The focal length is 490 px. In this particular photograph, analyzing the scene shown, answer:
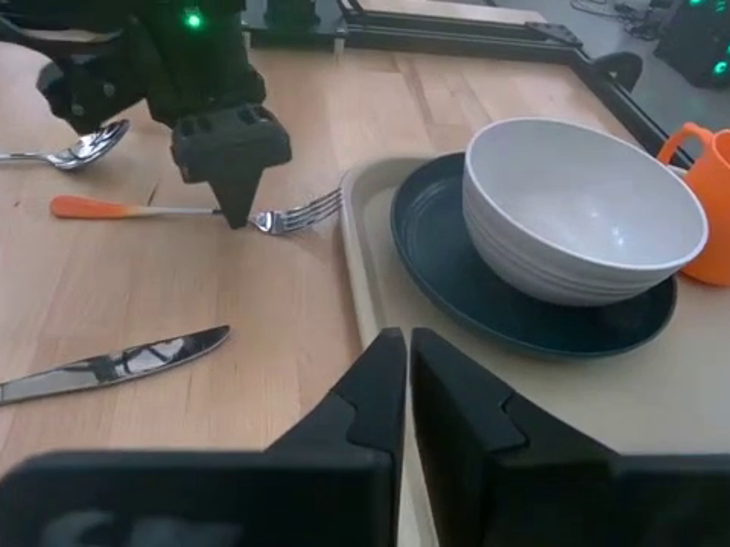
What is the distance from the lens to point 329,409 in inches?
2.68

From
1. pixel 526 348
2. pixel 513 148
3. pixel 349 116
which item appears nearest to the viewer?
pixel 526 348

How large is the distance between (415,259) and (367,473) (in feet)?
0.98

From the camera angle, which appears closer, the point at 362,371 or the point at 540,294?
the point at 362,371

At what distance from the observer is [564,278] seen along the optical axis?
27.4 cm

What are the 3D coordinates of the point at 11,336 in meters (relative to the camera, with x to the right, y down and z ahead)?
(-0.197, 0.035, 0.270)

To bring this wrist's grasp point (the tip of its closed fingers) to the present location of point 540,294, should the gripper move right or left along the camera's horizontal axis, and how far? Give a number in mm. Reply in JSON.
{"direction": "right", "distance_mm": 95}

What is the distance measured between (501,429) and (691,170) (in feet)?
1.24

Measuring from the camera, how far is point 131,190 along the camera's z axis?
364 millimetres

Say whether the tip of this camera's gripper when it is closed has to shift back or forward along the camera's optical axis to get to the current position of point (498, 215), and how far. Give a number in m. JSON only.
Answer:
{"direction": "forward", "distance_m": 0.164}

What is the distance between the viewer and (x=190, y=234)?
0.34 m

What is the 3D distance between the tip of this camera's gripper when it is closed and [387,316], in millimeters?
205

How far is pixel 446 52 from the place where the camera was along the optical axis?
61.0 cm

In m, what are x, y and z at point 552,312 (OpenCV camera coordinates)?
(0.121, 0.025, 0.318)

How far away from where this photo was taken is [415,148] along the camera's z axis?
45.7cm

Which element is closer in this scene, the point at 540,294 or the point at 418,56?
the point at 540,294

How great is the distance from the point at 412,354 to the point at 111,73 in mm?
247

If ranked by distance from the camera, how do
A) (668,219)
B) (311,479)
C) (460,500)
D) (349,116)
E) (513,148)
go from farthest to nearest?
1. (349,116)
2. (513,148)
3. (668,219)
4. (460,500)
5. (311,479)

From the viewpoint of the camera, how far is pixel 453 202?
37.4 cm

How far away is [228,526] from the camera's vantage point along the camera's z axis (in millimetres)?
34

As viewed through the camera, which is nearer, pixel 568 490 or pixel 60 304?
pixel 568 490

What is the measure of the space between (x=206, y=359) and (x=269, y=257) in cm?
8.8

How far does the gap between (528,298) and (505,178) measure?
0.288 ft

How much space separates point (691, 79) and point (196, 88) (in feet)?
11.87

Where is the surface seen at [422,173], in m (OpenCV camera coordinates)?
(0.043, -0.076, 0.372)

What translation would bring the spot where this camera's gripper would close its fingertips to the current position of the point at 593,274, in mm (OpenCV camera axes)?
(112, -18, 153)

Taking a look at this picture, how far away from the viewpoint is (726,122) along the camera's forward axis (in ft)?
8.76
